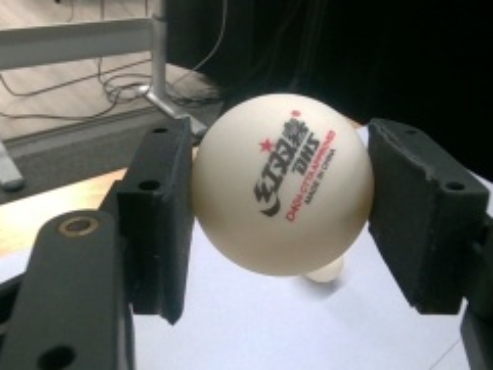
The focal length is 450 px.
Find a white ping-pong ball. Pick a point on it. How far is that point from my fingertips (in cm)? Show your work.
Where the fingertips would meet: pixel (270, 174), depth ≈ 10.8 cm
White ping-pong ball: pixel (283, 185), depth ≈ 10.0 cm
Forward = object depth − fingertip depth = 10.0 − 10.8 = -0.8 cm
Right of the fingertips ≈ 0.3 cm
Down from the fingertips ≈ 0.3 cm
Total distance = √(forward² + right² + down²) = √((-0.8)² + 0.3² + 0.3²) = 0.9 cm
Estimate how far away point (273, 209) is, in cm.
10.1
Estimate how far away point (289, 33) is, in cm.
174.6
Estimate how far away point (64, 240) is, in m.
0.073
